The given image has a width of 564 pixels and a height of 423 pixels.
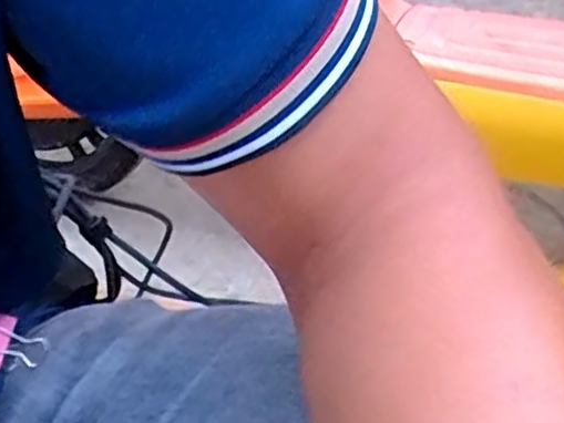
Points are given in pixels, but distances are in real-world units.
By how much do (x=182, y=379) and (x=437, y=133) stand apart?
0.527 feet

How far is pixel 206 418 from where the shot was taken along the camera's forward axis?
29.0cm

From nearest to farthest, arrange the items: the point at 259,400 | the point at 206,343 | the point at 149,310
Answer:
1. the point at 259,400
2. the point at 206,343
3. the point at 149,310

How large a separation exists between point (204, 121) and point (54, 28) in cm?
4.8

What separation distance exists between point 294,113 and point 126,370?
0.613 ft

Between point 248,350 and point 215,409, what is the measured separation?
0.086 ft

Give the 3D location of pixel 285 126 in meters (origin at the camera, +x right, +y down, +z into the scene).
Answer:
(0.001, -0.020, 0.182)

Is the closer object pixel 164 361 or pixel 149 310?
pixel 164 361

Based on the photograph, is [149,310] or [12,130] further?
[149,310]

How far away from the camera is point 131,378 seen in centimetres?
32.1

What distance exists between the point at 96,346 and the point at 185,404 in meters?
0.069

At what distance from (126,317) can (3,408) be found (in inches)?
2.69

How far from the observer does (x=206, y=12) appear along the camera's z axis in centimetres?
19.5

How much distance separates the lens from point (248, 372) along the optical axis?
291 mm

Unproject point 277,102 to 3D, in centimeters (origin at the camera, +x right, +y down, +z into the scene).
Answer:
(-0.1, -2.6, 18.0)

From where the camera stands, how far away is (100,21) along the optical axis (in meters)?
0.198

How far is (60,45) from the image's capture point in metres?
0.201

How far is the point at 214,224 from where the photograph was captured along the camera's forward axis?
978 mm

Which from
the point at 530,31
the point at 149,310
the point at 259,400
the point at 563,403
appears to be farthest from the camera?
the point at 530,31

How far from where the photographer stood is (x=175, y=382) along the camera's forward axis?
1.011 ft

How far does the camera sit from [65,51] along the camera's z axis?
0.201 metres

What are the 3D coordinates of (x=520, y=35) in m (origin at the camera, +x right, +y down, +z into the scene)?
(0.259, -0.191, 0.825)

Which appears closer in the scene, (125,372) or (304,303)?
(304,303)
